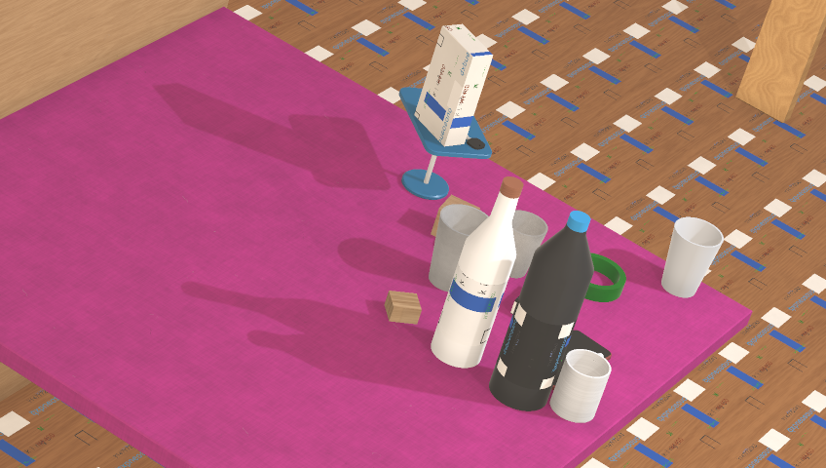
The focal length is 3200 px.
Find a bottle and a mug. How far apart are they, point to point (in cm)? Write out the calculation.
Bottle: pixel (478, 284), depth: about 453.6 cm
Mug: pixel (581, 385), depth: about 454.5 cm
Offset across the image: about 20.5 cm
Depth offset = 454.5 - 453.6 = 0.9 cm
Straight-line distance = sqrt(offset across the image^2 + depth offset^2) = sqrt(20.5^2 + 0.9^2) = 20.5 cm
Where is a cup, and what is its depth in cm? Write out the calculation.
Pixel: (452, 241)
Edges: (429, 279), (468, 206)
Apparent size = sqrt((468 - 429)^2 + (279 - 206)^2) = 83 px
Actual size: about 12.4 cm
Depth = focal length * actual size / apparent size = 3200 * 12.4 / 83 = 478.1 cm
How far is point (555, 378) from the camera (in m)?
4.64
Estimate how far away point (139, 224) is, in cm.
470.0
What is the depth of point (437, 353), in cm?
461.8
